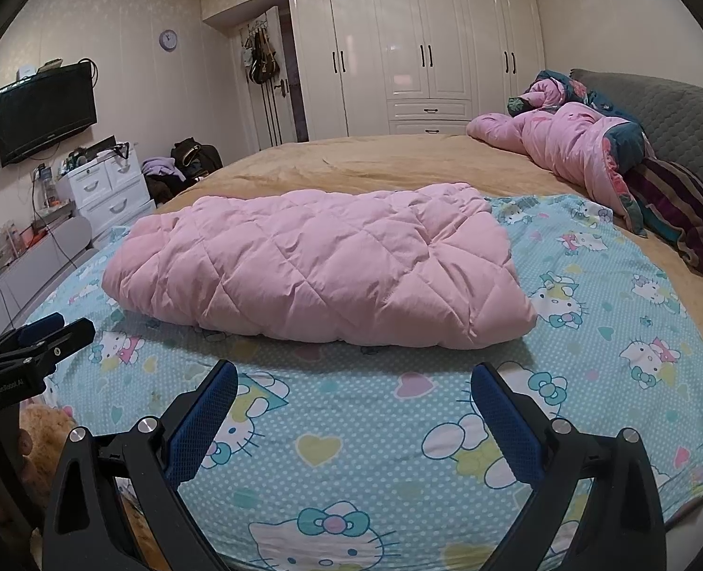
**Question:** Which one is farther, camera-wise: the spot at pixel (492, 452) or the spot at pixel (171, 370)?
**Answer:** The spot at pixel (171, 370).

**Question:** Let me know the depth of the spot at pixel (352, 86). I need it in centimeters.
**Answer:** 223.2 centimeters.

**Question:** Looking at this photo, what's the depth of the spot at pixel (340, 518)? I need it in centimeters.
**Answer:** 15.5 centimeters.

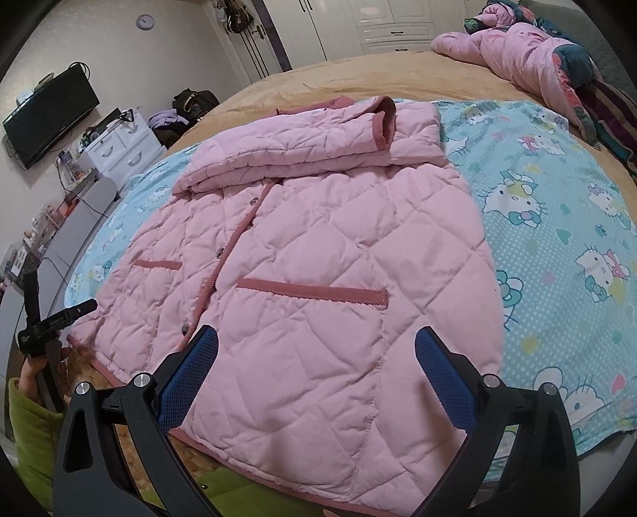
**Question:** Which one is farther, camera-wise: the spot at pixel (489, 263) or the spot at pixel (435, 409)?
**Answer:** The spot at pixel (489, 263).

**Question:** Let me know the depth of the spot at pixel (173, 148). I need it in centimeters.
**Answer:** 88.3 centimeters.

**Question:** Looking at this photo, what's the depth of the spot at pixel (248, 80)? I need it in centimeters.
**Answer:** 268.6 centimeters.

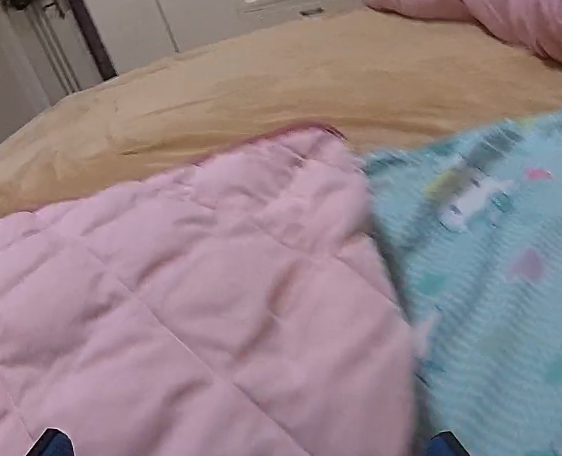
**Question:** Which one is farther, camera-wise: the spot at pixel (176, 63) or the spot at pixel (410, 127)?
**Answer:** The spot at pixel (176, 63).

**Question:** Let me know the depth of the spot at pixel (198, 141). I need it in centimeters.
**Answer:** 59.9 centimeters.

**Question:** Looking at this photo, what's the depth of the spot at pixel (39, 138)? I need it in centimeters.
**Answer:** 111.4 centimeters.

